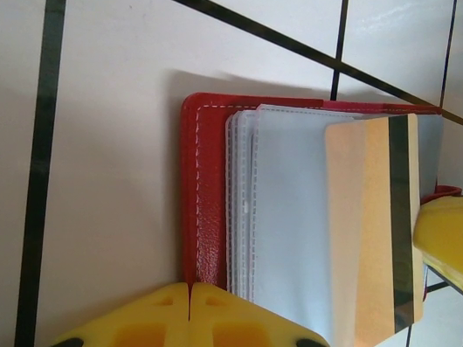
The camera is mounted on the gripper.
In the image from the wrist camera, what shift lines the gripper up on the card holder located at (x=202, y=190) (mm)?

The move is 3 mm right and 29 mm up.

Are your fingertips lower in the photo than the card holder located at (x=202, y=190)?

Yes.

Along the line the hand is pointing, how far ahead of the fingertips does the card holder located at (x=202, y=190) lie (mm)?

9 mm more.

